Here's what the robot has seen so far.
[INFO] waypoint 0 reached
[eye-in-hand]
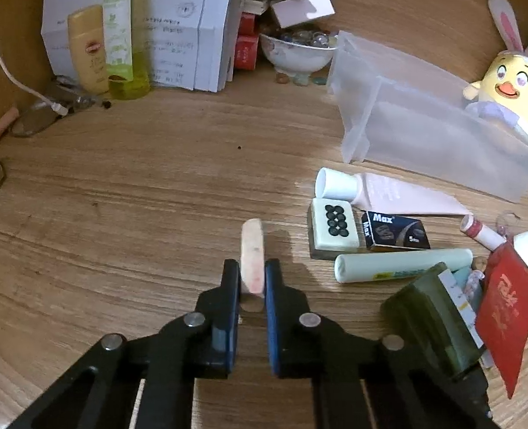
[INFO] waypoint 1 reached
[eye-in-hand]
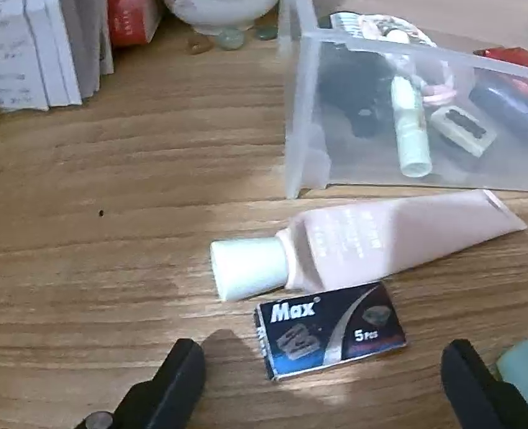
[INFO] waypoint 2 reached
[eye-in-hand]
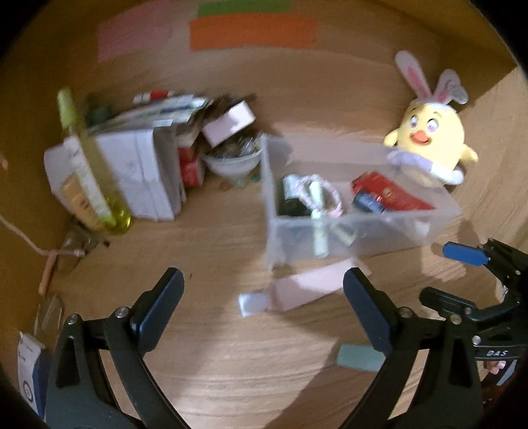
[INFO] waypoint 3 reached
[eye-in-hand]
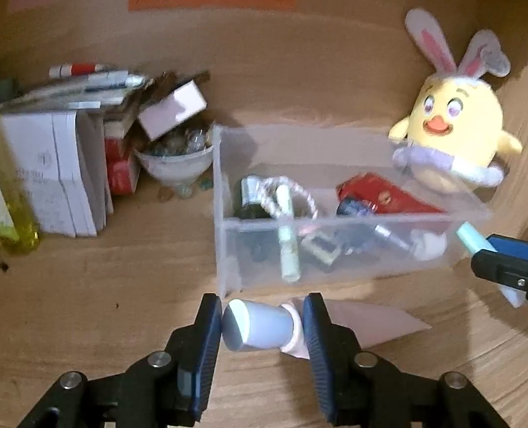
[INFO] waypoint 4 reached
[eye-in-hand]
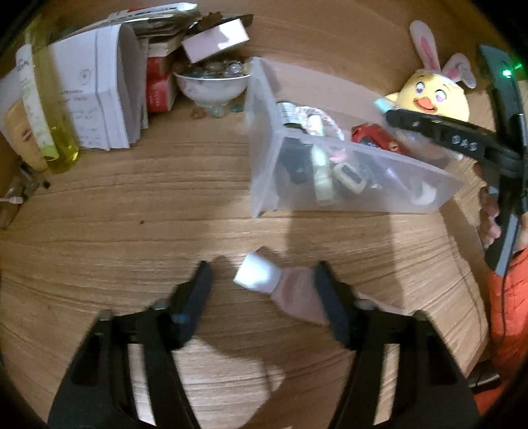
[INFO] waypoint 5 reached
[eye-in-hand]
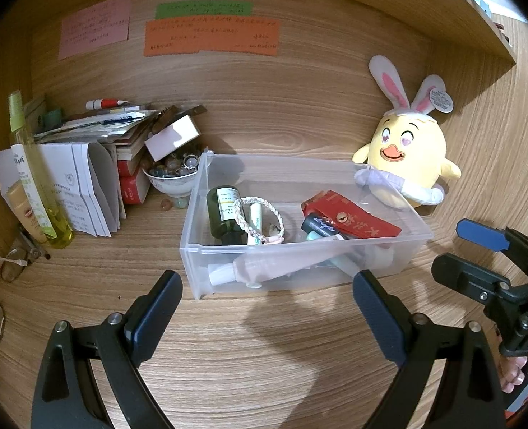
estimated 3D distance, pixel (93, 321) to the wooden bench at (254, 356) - 166 mm.
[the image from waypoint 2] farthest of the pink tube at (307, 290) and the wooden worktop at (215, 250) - The wooden worktop.
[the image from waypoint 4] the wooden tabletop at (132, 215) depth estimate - 135 mm.
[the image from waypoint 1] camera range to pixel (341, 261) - 137 mm.
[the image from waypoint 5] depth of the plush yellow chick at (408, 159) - 283 mm.
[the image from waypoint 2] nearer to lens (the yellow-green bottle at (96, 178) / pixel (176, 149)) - The yellow-green bottle at (96, 178).
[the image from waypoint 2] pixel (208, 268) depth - 216 mm.
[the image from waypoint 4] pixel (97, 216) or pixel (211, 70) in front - Pixel (97, 216).
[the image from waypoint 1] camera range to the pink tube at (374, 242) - 142 mm.
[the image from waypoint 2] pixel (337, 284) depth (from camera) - 192 mm.
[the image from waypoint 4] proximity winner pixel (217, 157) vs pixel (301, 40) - Pixel (217, 157).
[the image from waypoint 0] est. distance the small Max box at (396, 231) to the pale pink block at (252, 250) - 101 mm.
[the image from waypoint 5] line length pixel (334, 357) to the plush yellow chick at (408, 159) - 295 mm.
